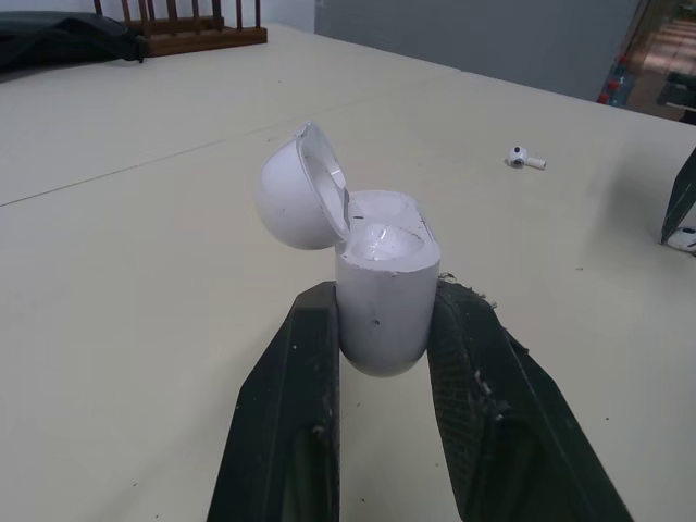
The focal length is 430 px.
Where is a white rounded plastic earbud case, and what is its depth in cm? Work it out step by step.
Pixel: (387, 250)
Edge pixels: (294, 138), (423, 350)
Span in the image = √((423 - 294)² + (350 - 138)²) = 248 px
Physical span ≈ 4.9 cm
Distance from the camera = focal length · physical span / span in the image = 430 · 4.9 / 248 = 8.5 cm
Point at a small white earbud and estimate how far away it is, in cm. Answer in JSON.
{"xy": [518, 158], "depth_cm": 32.8}
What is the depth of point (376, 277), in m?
0.076
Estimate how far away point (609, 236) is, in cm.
25.8
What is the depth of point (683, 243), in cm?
24.5
